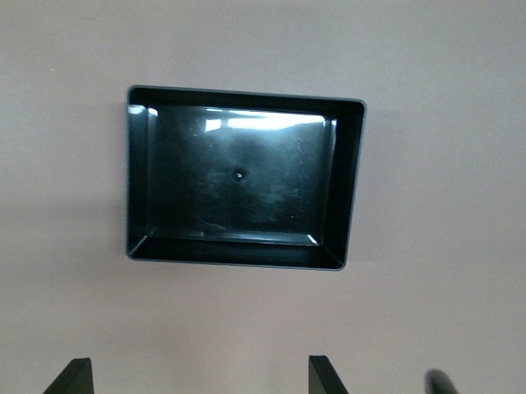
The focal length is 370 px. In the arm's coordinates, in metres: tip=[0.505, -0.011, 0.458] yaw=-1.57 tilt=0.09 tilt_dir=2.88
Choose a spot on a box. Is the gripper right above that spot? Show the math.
Box: at (232, 251)
Going straight down, the gripper lands at: (222, 207)
Gap right in the picture ≈ 0.016 m
Gap up in the picture ≈ -0.066 m
Picture right, in the arm's axes = (cos(yaw), sin(yaw)) = (cos(-1.57), sin(-1.57)) = (0.001, -1.000)
Picture up, in the arm's axes = (-sin(yaw), cos(yaw)) = (1.000, 0.001)
Move = gap right * picture right + gap up * picture up = 0.016 * (0.001, -1.000) + (-0.066) * (1.000, 0.001) = (-0.066, -0.016) m
Goal = tip + move = (0.505, -0.011) + (-0.066, -0.016) = (0.439, -0.027) m
Distance to move = sqrt((-0.066)^2 + (-0.016)^2) = 0.068 m
Lined up (within 0.02 m)? 0.068 >= 0.02, so no
